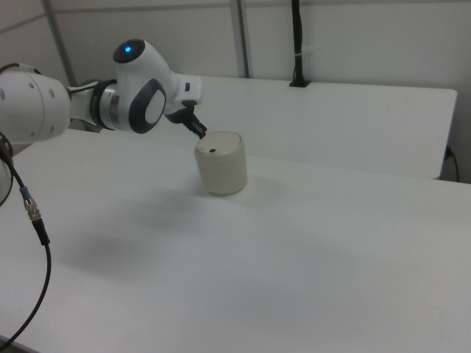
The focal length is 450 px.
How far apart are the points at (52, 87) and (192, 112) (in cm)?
41.1
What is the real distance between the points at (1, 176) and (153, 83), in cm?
39.9
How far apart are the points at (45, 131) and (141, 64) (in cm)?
26.0
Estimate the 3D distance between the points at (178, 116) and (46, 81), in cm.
38.3
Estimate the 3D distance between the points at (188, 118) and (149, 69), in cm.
19.4
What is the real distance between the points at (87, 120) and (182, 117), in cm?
21.7
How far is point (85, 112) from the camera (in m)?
0.906
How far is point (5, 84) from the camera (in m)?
0.623
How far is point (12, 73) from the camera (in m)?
0.654
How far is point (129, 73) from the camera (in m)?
0.863
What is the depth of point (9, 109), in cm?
61.9
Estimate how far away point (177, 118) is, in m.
1.038
